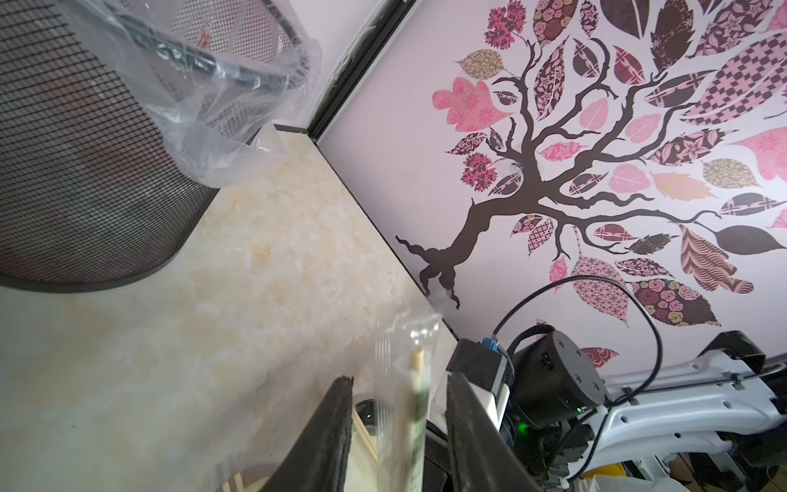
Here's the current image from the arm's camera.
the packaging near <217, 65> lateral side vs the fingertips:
Left.
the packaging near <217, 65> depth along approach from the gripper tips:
10.9 centimeters.
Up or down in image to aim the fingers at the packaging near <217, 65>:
Up.
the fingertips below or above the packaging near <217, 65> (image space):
Below.
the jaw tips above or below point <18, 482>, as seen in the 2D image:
Above.
